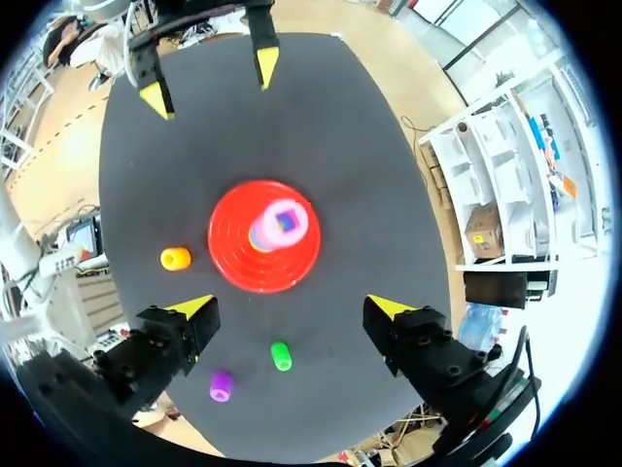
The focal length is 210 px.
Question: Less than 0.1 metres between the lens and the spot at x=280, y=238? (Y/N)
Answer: N.

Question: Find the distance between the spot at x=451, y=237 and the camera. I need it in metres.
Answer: 1.319 metres.

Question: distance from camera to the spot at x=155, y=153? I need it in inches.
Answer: 11.3 inches.

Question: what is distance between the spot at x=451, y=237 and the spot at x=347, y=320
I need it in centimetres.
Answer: 150.7 centimetres.

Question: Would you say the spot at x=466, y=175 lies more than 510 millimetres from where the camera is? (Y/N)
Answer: Y.

